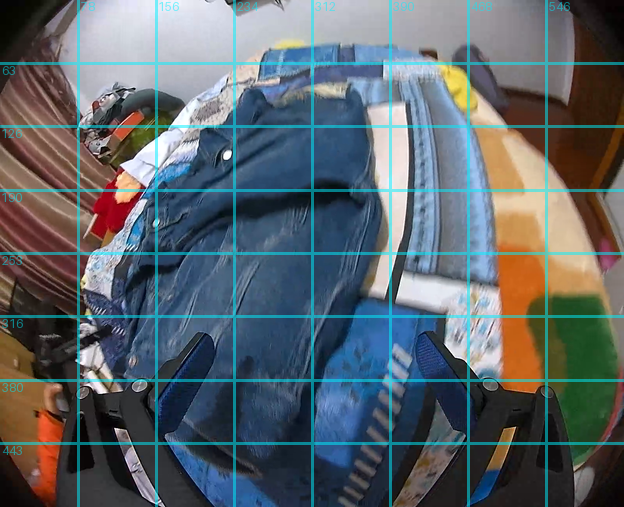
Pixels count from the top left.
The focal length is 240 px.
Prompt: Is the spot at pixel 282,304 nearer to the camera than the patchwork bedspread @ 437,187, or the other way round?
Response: spot at pixel 282,304

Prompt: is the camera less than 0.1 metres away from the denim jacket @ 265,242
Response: No

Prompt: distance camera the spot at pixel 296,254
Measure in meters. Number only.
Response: 0.212

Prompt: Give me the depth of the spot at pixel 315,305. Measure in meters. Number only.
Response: 0.157

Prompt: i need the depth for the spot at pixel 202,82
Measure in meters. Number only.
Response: 1.172

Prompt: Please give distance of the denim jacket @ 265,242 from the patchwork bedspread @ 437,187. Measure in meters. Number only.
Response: 0.184

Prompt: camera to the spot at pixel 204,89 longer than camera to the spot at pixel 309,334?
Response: Yes

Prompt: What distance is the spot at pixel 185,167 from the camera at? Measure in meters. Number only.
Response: 0.497

